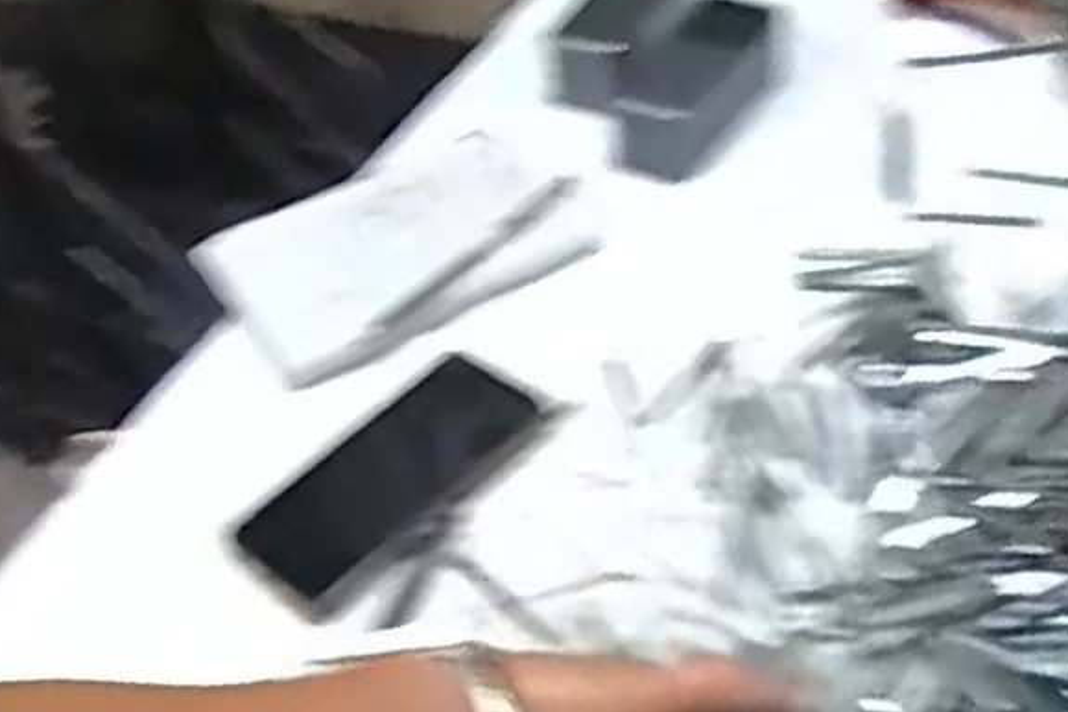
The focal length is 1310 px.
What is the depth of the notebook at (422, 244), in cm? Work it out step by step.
Edge pixels: (248, 335), (573, 176)
Real span parallel to the image plane: about 20.2 cm
Span in the image = sqrt((573 - 248)^2 + (335 - 176)^2) = 362 px
Depth = focal length * real span / span in the image = 1310 * 20.2 / 362 = 73.1 cm
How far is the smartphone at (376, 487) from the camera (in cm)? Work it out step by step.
Edge pixels: (270, 581), (517, 383)
Real span parallel to the image plane: about 15.2 cm
Span in the image = sqrt((517 - 270)^2 + (581 - 383)^2) = 317 px
Depth = focal length * real span / span in the image = 1310 * 15.2 / 317 = 62.8 cm
